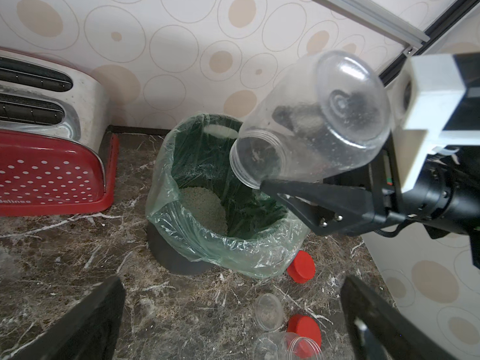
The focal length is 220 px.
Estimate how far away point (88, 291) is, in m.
0.369
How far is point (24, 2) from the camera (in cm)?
33.7
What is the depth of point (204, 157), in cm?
42.7
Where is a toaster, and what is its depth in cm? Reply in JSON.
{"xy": [20, 146], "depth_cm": 27.1}
